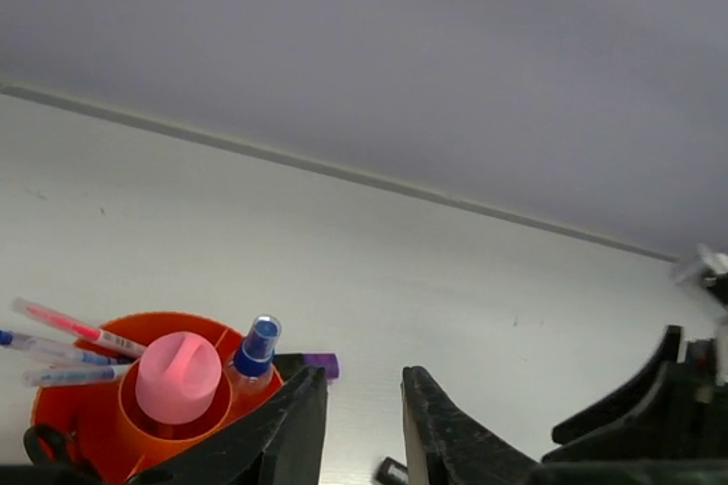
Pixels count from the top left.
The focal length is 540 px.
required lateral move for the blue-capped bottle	Left.
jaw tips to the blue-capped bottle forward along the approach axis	0.105 m.
